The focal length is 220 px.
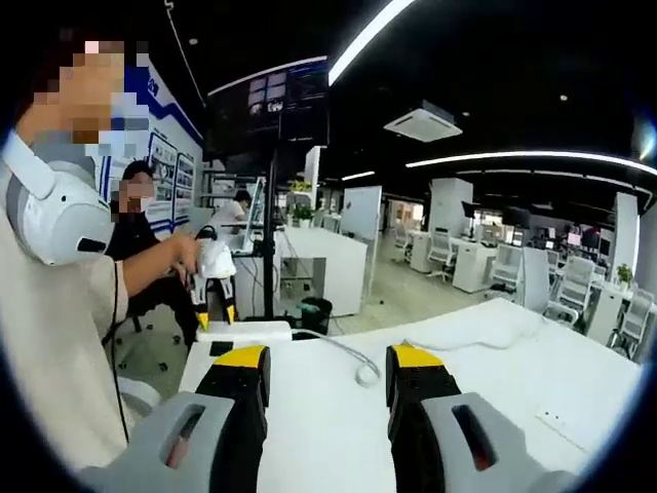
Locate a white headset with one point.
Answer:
(55, 222)

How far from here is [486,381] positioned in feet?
0.98

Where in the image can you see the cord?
[359, 356]

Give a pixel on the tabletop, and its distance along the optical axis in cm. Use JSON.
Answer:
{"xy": [339, 421], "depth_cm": 24.8}

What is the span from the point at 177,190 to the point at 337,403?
139.71 inches

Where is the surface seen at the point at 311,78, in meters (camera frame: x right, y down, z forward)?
(-0.055, -0.582, 0.565)

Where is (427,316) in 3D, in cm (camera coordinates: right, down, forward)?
(114.2, 76.7, 221.2)

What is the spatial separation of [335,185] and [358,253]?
358.2cm

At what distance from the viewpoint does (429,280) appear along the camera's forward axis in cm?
357.7

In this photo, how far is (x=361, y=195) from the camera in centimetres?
256.3

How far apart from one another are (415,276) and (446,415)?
405.8 centimetres

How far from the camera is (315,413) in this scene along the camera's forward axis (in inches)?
10.29

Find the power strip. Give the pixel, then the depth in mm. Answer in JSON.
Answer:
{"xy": [245, 332], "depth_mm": 442}

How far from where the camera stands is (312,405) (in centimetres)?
27.8

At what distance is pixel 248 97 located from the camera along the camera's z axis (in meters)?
0.65

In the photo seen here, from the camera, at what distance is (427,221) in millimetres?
5233

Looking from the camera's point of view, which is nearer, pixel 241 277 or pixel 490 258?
pixel 241 277

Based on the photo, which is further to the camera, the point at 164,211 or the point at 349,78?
the point at 164,211

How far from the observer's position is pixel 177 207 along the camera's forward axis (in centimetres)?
276.3

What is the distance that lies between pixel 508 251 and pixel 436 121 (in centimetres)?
214.3

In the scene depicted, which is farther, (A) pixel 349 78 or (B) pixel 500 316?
(A) pixel 349 78
